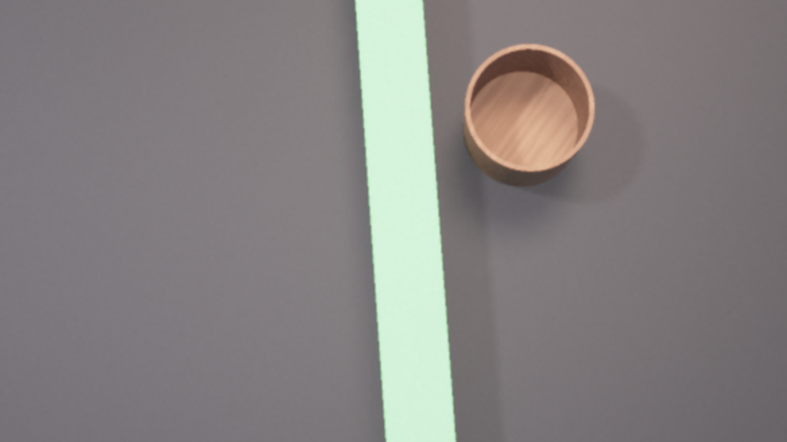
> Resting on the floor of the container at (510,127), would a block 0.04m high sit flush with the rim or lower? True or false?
False
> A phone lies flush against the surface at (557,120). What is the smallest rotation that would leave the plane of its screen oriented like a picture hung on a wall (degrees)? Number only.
90
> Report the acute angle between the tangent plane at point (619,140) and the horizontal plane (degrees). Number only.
0
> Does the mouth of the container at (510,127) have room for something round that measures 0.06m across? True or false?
False
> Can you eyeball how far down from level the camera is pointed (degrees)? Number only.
81
